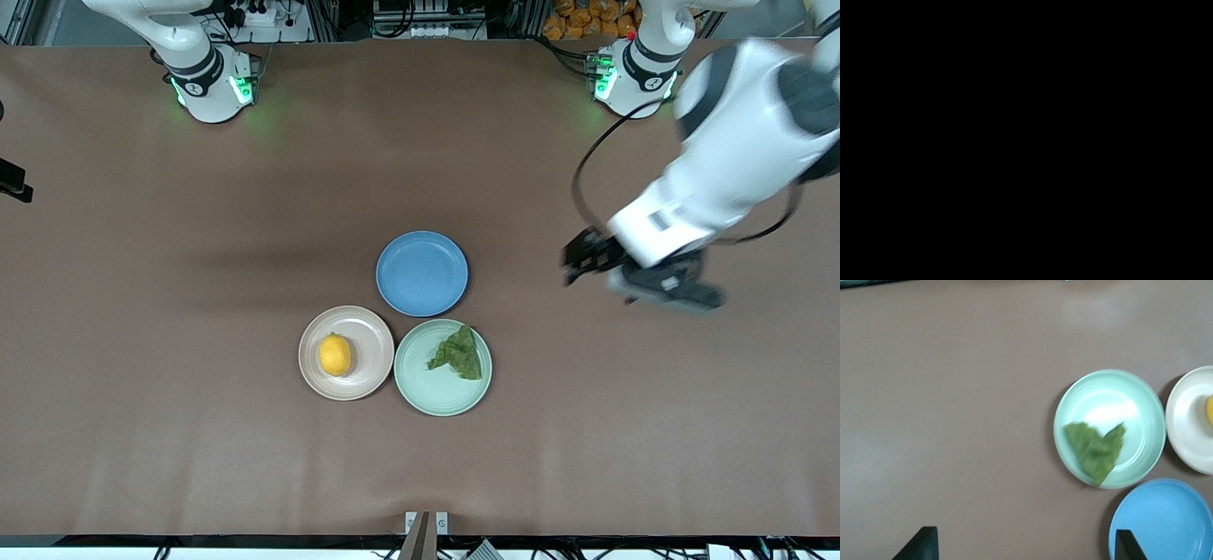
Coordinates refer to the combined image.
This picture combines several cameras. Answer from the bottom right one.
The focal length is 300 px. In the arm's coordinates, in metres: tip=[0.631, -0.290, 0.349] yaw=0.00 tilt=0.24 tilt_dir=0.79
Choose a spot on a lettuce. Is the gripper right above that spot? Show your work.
Lettuce: at (1094, 450)
Going straight down, the gripper lands at: (1006, 483)
Gap right in the image ≈ 0.146 m
Gap up in the image ≈ 0.053 m
Image right, in the arm's axes = (cos(yaw), sin(yaw)) = (cos(0.00), sin(0.00)) = (1.000, 0.000)
Image up, in the arm's axes = (-sin(yaw), cos(yaw)) = (0.000, 1.000)
Move = gap right × image right + gap up × image up = 0.146 × (1.000, 0.000) + 0.053 × (0.000, 1.000) = (0.146, 0.053) m
Goal = tip + move = (0.631, -0.290) + (0.146, 0.053) = (0.777, -0.237) m
Length of the move = √(0.146² + 0.053²) = 0.155 m
Lined up (within 0.02 m)? 0.155 ≥ 0.02, so no
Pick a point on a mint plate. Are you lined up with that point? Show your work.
Mint plate: at (1137, 407)
Going straight down, the gripper lands at: (1006, 483)
Gap right in the image ≈ 0.237 m
Gap up in the image ≈ 0.130 m
Image right, in the arm's axes = (cos(yaw), sin(yaw)) = (cos(0.00), sin(0.00)) = (1.000, 0.000)
Image up, in the arm's axes = (-sin(yaw), cos(yaw)) = (0.000, 1.000)
Move = gap right × image right + gap up × image up = 0.237 × (1.000, 0.000) + 0.130 × (0.000, 1.000) = (0.237, 0.130) m
Goal = tip + move = (0.631, -0.290) + (0.237, 0.130) = (0.868, -0.160) m
Length of the move = √(0.237² + 0.130²) = 0.270 m
Lined up (within 0.02 m)? 0.270 ≥ 0.02, so no
